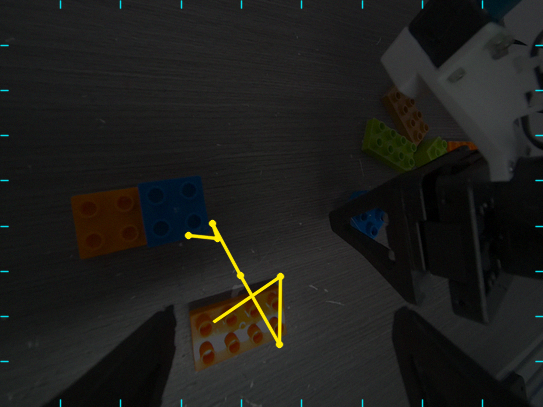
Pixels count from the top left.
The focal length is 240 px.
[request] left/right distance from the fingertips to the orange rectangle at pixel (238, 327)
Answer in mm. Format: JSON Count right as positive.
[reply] {"right_mm": -26}
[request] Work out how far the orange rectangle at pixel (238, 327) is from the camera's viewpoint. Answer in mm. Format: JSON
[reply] {"value_mm": 157}
